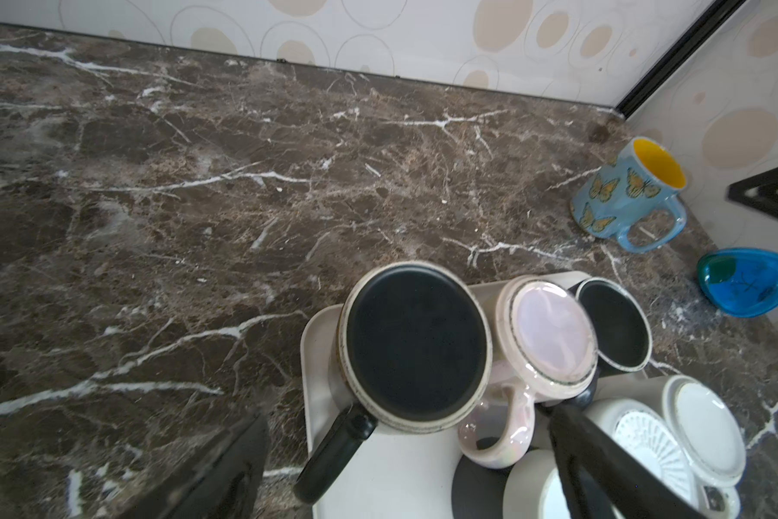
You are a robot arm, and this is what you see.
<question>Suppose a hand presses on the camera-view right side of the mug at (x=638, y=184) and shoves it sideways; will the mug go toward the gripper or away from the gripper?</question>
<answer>toward the gripper</answer>
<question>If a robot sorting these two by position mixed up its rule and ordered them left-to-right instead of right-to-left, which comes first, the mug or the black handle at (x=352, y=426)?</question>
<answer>the black handle</answer>
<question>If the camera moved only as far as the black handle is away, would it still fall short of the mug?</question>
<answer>yes</answer>
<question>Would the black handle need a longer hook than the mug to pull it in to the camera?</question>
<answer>no</answer>
